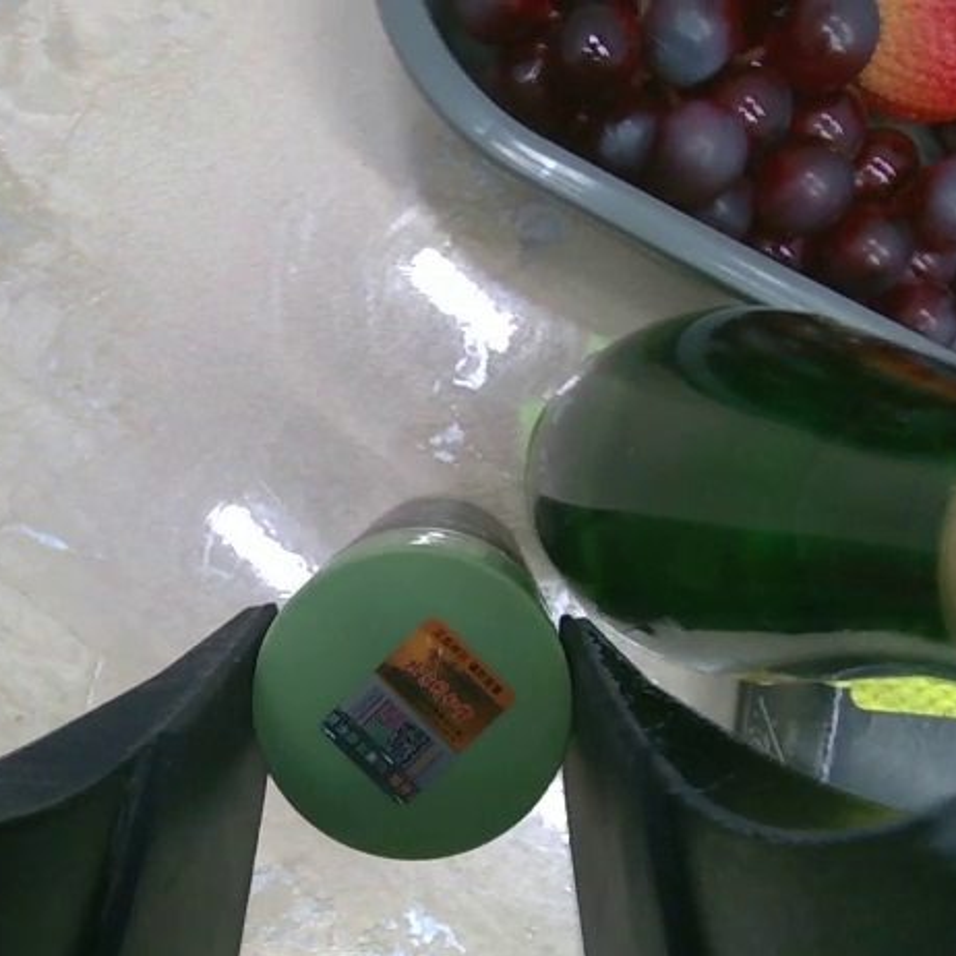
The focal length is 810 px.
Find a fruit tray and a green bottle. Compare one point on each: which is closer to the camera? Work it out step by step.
Fruit tray: at (445, 63), depth ≈ 15.9 cm
Green bottle: at (745, 474), depth ≈ 9.1 cm
Comparison: 9.1 < 15.9
Closer to the camera: green bottle
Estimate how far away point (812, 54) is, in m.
0.17
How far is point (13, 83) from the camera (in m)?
0.22
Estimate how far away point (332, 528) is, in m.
0.23
